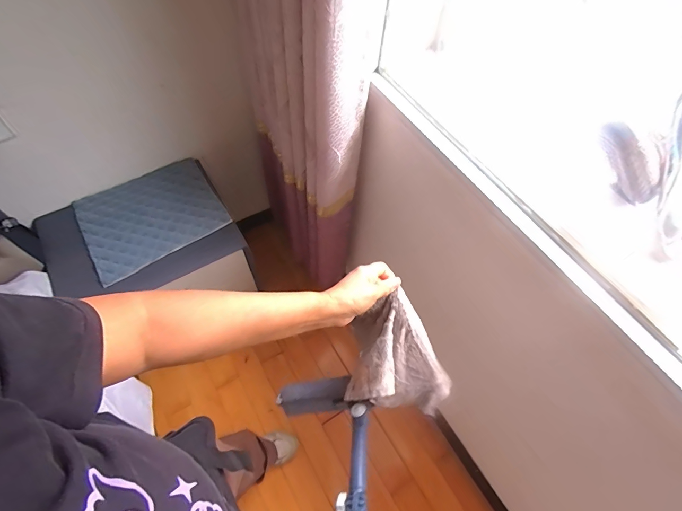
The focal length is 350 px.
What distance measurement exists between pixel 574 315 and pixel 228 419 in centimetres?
117.4

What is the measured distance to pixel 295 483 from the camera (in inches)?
45.26

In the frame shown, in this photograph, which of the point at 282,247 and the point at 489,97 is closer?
the point at 489,97

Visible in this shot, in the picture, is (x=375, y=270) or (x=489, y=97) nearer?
(x=375, y=270)

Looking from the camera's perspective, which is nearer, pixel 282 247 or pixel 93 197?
pixel 93 197

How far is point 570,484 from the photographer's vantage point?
3.854ft

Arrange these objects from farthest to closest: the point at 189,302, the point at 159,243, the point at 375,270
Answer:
the point at 159,243 > the point at 375,270 > the point at 189,302

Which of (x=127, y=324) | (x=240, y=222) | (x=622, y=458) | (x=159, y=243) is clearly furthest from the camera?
(x=240, y=222)

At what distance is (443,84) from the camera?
0.827 m

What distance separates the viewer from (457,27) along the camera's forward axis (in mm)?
757

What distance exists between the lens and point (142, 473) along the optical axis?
8.28 inches

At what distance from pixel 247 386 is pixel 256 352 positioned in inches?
4.70

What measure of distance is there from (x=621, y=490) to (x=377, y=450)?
2.500 feet

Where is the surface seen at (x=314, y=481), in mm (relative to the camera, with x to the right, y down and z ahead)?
(-87, 737, 1151)

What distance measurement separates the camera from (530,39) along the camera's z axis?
731 mm

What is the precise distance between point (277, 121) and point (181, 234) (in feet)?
1.441

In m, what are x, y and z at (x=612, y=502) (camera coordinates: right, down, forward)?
(0.850, 0.774, 1.104)

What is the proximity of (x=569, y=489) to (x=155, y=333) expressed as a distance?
143.9cm

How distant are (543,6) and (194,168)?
99.1cm

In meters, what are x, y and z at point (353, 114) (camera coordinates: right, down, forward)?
(0.025, -0.279, 0.699)

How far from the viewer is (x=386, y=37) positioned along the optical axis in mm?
702

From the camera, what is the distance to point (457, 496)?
115.9 cm

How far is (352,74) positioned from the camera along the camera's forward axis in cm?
62.5
